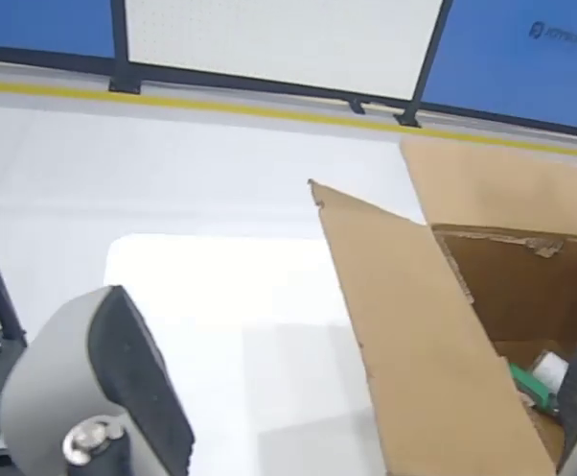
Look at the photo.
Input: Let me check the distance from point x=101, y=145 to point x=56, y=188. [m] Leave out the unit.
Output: 0.33
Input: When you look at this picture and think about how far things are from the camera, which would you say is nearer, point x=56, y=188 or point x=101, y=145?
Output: point x=56, y=188
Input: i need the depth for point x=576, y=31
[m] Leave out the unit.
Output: 2.45
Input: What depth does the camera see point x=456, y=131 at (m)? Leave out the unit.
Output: 2.65
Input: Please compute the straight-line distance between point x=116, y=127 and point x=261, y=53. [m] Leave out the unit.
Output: 0.77
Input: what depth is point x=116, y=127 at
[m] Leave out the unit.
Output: 2.11
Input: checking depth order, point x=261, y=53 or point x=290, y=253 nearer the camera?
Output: point x=290, y=253
